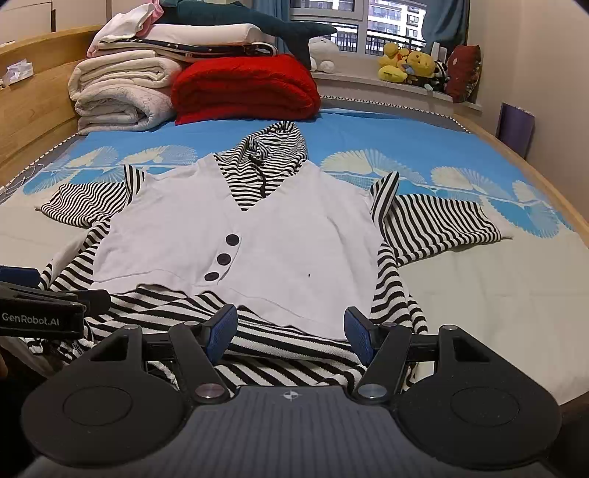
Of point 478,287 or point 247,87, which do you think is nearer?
point 478,287

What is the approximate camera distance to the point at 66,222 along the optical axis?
1.502ft

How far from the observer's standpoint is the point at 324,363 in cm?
26.9

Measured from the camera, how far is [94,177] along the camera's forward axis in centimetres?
63.0

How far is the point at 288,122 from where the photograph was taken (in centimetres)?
82.1

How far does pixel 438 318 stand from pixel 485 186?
54.0 cm

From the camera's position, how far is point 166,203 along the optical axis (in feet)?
1.650

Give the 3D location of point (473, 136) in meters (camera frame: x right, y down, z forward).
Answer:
(0.859, -0.516, 1.023)

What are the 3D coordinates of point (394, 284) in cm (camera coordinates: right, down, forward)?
(13.0, 5.0, 33.3)

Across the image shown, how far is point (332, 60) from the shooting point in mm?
1278

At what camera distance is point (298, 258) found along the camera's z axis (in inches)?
15.36

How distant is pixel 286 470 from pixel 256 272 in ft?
1.109

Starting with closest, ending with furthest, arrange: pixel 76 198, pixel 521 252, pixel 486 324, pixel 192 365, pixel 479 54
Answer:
pixel 192 365 → pixel 486 324 → pixel 521 252 → pixel 76 198 → pixel 479 54

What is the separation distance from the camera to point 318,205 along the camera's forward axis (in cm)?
50.3

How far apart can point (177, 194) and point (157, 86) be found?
2.360ft

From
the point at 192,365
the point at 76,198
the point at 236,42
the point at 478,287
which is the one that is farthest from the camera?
the point at 236,42

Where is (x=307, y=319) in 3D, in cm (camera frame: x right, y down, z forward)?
(1.8, 8.7, 31.3)

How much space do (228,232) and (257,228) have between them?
0.155 ft

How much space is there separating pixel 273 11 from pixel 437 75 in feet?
3.908

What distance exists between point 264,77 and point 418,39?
5.347 feet

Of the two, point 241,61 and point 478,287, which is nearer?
point 478,287

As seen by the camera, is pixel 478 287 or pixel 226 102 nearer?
pixel 478 287

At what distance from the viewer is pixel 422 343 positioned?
0.078 meters
